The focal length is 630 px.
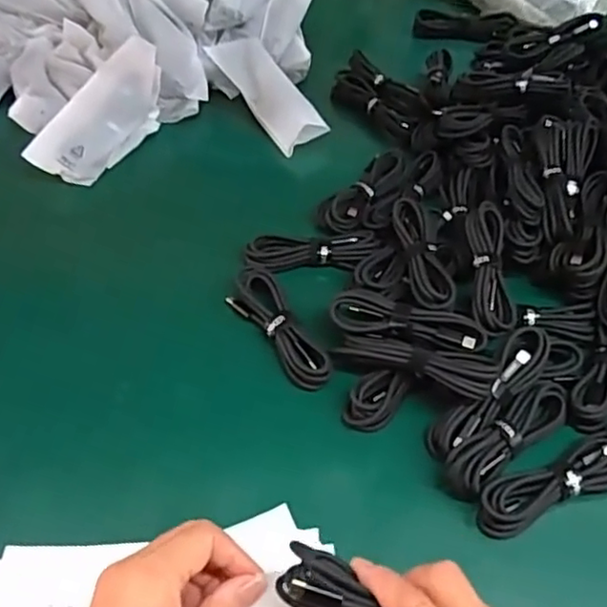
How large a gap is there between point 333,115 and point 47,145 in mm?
275

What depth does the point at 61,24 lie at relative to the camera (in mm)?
643

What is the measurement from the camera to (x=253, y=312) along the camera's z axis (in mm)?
490

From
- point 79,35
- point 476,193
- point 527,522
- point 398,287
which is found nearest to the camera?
point 527,522

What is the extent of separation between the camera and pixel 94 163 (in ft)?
1.88

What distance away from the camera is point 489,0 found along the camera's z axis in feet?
2.45

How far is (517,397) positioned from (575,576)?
11.5cm

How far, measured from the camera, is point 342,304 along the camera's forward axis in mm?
475

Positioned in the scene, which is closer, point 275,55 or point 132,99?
point 132,99

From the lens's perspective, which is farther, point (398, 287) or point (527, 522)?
point (398, 287)

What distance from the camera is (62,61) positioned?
0.62 metres

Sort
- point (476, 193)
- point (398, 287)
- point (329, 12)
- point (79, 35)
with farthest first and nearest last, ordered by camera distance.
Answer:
1. point (329, 12)
2. point (79, 35)
3. point (476, 193)
4. point (398, 287)

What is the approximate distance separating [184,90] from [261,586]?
46.3 cm

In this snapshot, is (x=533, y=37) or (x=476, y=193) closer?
(x=476, y=193)

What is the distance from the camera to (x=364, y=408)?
0.43 metres

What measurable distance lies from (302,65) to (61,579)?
20.59 inches

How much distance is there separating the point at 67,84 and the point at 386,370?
42.2 centimetres

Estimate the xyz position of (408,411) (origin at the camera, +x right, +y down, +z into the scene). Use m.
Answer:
(0.074, 0.077, 0.450)

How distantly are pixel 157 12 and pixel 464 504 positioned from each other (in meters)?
0.56

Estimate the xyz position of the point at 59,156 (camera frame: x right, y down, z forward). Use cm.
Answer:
(-21.4, -12.9, 55.4)

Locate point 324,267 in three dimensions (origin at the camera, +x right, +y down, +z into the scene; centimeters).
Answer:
(1.7, -3.0, 53.7)

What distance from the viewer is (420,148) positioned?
0.60 metres

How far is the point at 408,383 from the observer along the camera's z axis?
45.4 centimetres
